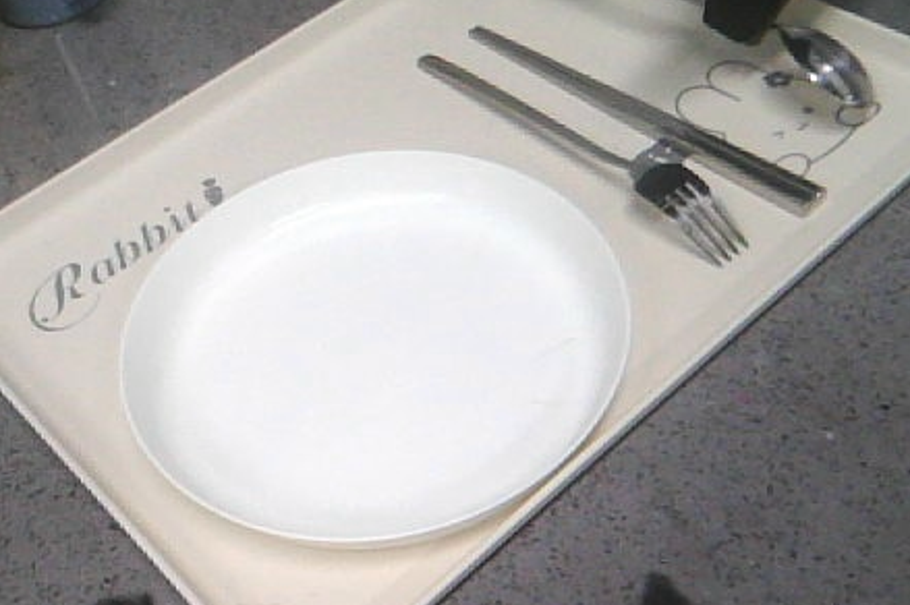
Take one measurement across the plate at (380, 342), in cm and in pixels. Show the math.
Actual span ≈ 18.1 cm
Edges: (123, 349), (627, 349)
Apparent span = 627 - 123 = 504 px
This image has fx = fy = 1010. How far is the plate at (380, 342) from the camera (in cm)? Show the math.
Distance = focal length · actual span / apparent span = 1010 · 18.1 / 504 = 36.3 cm
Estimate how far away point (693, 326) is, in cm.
37.1
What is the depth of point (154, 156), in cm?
46.5
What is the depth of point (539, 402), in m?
0.354
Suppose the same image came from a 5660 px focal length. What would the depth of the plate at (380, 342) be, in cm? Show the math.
Distance = focal length · actual span / apparent span = 5660 · 18.1 / 504 = 203.3 cm
